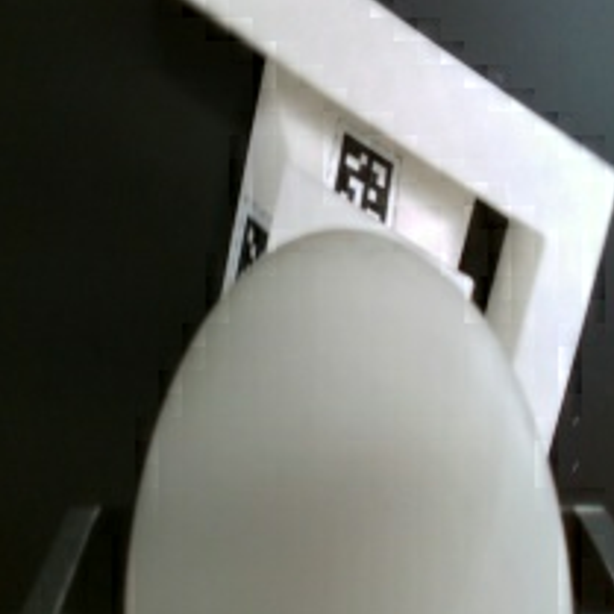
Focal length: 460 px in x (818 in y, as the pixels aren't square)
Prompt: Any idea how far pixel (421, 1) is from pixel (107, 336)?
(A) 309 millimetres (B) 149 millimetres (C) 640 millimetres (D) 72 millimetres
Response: B

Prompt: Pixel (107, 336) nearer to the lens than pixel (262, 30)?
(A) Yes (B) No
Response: B

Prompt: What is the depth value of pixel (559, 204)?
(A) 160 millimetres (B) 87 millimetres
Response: A

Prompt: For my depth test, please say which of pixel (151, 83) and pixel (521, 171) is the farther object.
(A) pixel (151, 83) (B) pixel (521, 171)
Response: A

